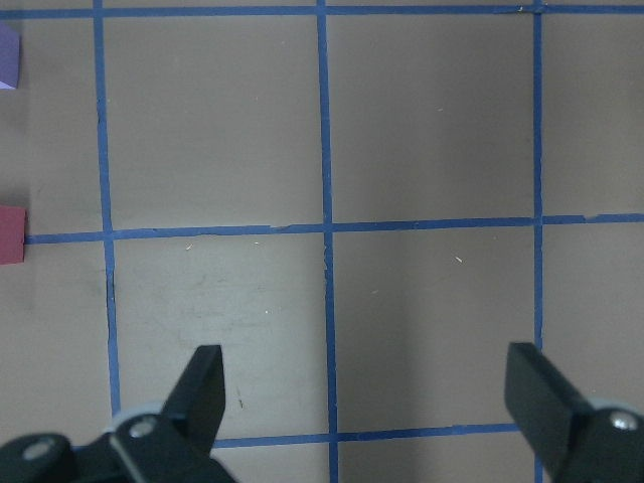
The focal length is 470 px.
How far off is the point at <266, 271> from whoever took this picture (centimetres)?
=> around 52.2 centimetres
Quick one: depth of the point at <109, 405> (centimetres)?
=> around 52.0 centimetres
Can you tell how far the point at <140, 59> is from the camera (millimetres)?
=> around 505 millimetres
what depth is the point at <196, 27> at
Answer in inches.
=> around 20.0 inches
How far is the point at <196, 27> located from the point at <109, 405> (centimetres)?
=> around 42.4 centimetres
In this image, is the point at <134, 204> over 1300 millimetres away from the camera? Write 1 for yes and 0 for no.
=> 0
